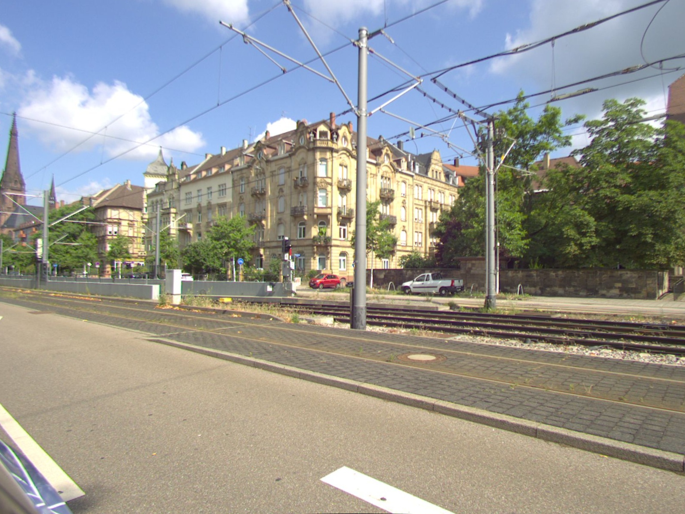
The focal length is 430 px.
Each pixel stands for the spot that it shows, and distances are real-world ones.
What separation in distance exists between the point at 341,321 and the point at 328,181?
3913 centimetres

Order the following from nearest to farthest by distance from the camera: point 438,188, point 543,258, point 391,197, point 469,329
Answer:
point 469,329, point 543,258, point 391,197, point 438,188

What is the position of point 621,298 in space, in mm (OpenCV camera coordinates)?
(16478, 2382, 24561)

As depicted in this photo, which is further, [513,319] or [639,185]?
[639,185]

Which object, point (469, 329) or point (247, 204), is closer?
point (469, 329)

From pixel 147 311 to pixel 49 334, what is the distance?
20.1 ft

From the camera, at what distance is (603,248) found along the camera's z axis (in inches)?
1009

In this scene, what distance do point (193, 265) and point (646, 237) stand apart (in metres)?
50.8

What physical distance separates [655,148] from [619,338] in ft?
71.7

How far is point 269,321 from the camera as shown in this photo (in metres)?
12.3

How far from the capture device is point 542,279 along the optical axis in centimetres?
2765

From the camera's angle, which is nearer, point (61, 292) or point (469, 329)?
point (469, 329)

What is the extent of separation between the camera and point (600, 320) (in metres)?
12.5

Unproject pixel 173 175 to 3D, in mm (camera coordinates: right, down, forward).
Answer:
(-29511, -13927, 76128)

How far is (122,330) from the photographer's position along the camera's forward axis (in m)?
10.2

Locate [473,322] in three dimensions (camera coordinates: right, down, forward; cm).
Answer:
(423, 205, 1363)

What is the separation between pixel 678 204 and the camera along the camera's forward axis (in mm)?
22348

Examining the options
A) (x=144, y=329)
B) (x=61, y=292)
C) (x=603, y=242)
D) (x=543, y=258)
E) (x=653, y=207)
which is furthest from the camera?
(x=543, y=258)

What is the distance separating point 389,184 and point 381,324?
50133mm

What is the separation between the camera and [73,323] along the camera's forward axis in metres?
11.9

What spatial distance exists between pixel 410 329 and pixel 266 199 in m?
48.7

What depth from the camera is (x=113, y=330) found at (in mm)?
10417

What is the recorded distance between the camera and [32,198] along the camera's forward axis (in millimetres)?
31144
